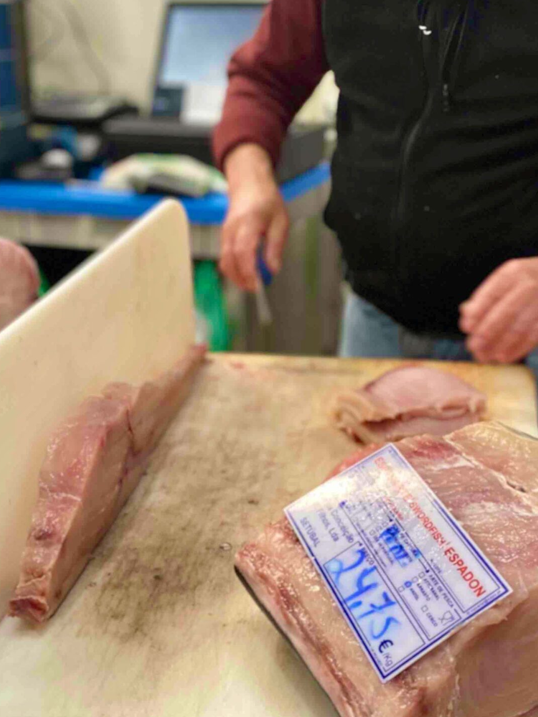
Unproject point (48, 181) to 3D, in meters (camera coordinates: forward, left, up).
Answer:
(3.27, 0.77, 0.62)

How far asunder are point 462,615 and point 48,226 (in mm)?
2609

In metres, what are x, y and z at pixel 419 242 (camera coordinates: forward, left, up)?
(1.76, -0.29, 0.22)

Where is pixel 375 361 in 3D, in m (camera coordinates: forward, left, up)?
(1.75, -0.20, -0.01)

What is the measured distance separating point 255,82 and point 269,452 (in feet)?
2.91

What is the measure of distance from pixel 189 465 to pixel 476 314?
0.49m

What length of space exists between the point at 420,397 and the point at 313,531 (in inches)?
21.7

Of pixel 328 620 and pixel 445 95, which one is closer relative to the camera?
pixel 328 620

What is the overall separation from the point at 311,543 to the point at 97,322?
0.54m

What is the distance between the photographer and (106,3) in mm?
3907

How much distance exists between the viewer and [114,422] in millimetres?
1242

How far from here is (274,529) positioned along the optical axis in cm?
105

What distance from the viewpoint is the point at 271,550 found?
103 cm

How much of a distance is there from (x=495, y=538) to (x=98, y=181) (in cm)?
265

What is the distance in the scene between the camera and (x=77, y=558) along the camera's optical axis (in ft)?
3.85

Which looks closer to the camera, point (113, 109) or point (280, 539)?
point (280, 539)

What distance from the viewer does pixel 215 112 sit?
3.48 m

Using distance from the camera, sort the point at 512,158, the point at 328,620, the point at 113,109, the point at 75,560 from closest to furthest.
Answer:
the point at 328,620
the point at 75,560
the point at 512,158
the point at 113,109

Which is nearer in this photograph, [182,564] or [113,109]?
[182,564]

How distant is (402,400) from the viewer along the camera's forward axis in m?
1.51

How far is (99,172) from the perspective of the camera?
11.3 ft

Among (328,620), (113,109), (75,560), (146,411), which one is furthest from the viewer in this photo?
(113,109)

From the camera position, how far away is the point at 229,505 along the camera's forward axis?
51.9 inches
